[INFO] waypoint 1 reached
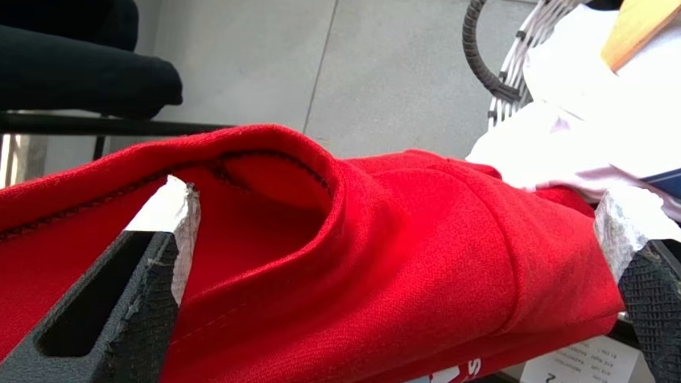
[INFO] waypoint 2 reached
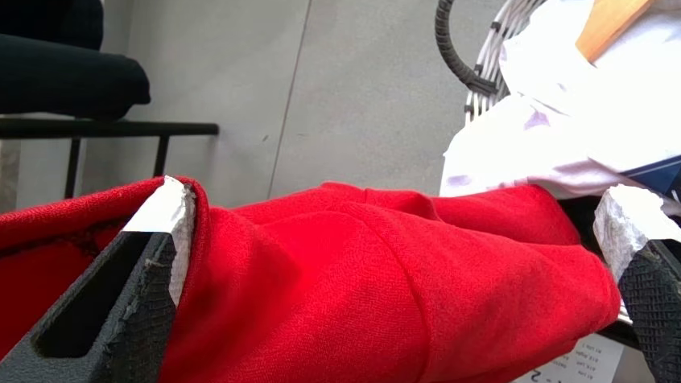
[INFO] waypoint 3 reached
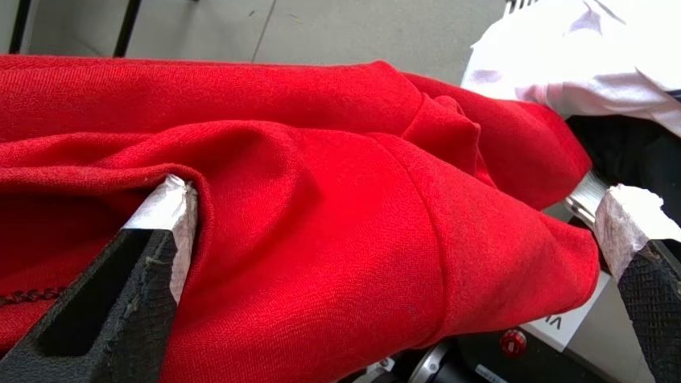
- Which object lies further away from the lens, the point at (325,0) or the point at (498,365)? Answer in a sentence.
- My answer is the point at (325,0).
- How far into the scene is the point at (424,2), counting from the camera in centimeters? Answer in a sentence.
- It's 86.5 centimeters away.
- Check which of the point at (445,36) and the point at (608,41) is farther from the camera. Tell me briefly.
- Probably the point at (445,36).
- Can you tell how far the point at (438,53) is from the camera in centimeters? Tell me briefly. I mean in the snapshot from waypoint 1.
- Somewhere near 94.5 centimeters.
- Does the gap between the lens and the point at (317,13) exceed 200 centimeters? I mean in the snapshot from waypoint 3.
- Nope.
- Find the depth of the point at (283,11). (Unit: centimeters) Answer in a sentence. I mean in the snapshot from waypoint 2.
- It's roughly 111.6 centimeters from the lens.
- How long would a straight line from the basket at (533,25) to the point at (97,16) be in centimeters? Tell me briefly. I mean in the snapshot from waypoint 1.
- 42.2 centimeters or so.
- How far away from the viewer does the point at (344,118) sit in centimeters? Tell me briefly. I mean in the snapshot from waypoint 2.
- 102.7 centimeters from the camera.
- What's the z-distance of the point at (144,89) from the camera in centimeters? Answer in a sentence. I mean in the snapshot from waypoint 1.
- The depth is 49.3 centimeters.
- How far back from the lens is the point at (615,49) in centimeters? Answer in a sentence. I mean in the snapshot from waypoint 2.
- That's 43.2 centimeters.
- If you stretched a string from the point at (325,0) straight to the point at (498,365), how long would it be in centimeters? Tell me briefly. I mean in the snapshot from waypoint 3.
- 70.4 centimeters or so.
